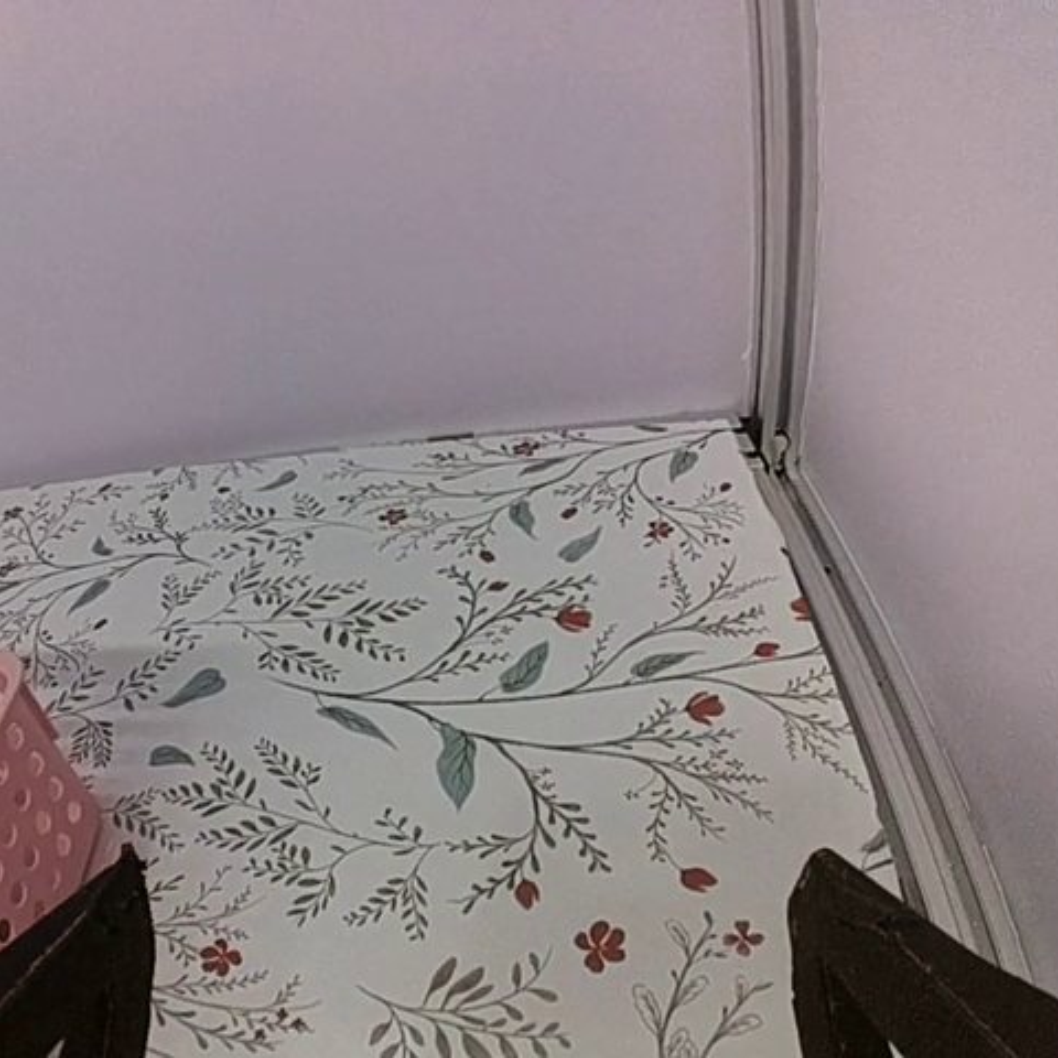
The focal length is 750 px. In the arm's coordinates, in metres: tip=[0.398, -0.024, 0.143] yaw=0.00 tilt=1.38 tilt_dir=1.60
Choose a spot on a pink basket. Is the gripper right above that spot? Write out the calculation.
Pink basket: at (7, 858)
Going straight down, the gripper lands: below the picture
Offset right in the picture ≈ -0.162 m
Offset up in the picture ≈ 0.052 m
Picture right, in the arm's axes = (cos(yaw), sin(yaw)) = (cos(0.00), sin(0.00)) = (1.000, 0.000)
Picture up, in the arm's axes = (-sin(yaw), cos(yaw)) = (0.000, 1.000)
Move = offset right · picture right + offset up · picture up = -0.162 · (1.000, 0.000) + 0.052 · (0.000, 1.000) = (-0.162, 0.052) m
New position = tip + move = (0.398, -0.024) + (-0.162, 0.052) = (0.236, 0.028) m
Length of the move = √((-0.162)² + 0.052²) = 0.170 m
Lined up (within 0.02 m)? 0.170 ≥ 0.02, so no
